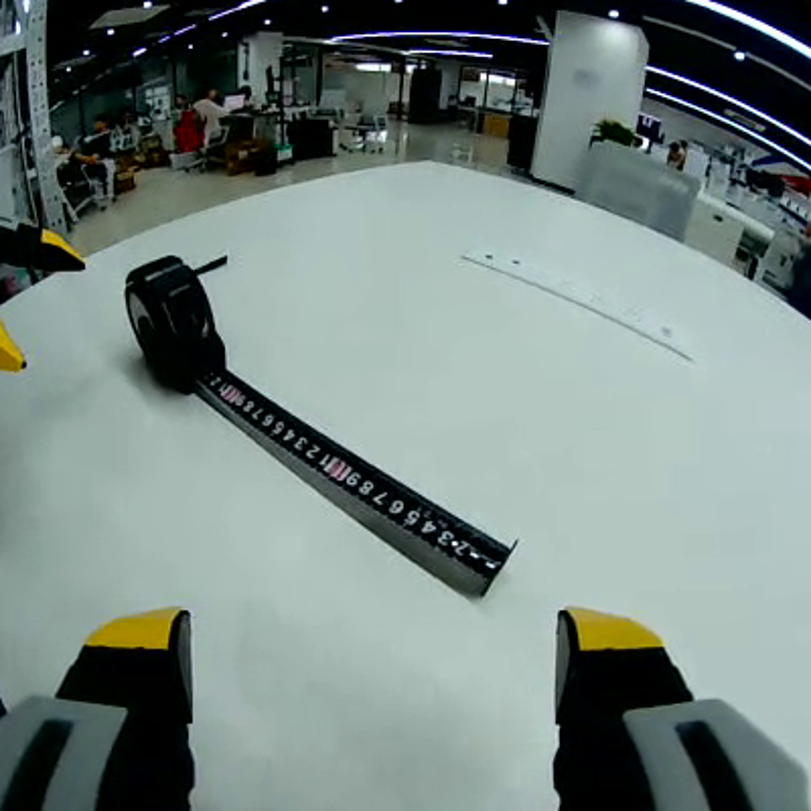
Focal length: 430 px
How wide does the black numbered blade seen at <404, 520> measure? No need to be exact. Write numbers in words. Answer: three centimetres
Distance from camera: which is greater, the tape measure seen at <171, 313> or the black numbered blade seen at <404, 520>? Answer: the tape measure
